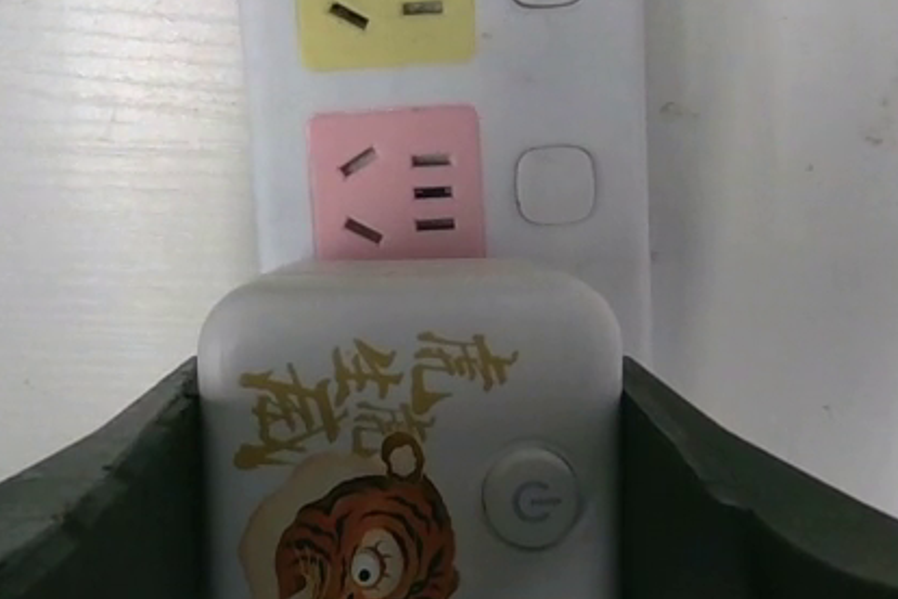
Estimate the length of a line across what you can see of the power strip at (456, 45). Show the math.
True size ~ 7.6 cm
Opposite edges: (245, 51), (644, 41)
Size in the image = sqrt((644 - 245)**2 + (51 - 41)**2) = 399 px
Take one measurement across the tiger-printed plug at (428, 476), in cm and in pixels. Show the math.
True size ~ 5.5 cm
Opposite edges: (207, 482), (615, 472)
Size in the image = sqrt((615 - 207)**2 + (482 - 472)**2) = 408 px
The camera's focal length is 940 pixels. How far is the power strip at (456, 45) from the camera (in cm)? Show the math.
Depth = focal length * true size / size in the image = 940 * 7.6 / 399 = 17.9 cm
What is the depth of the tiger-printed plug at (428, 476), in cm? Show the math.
Depth = focal length * true size / size in the image = 940 * 5.5 / 408 = 12.7 cm
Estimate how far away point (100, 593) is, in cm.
8.9
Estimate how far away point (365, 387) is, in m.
0.122
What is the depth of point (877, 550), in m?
0.075
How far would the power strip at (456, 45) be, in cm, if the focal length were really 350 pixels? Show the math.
Depth = focal length * true size / size in the image = 350 * 7.6 / 399 = 6.7 cm
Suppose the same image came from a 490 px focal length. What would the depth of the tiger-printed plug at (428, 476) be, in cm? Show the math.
Depth = focal length * true size / size in the image = 490 * 5.5 / 408 = 6.6 cm
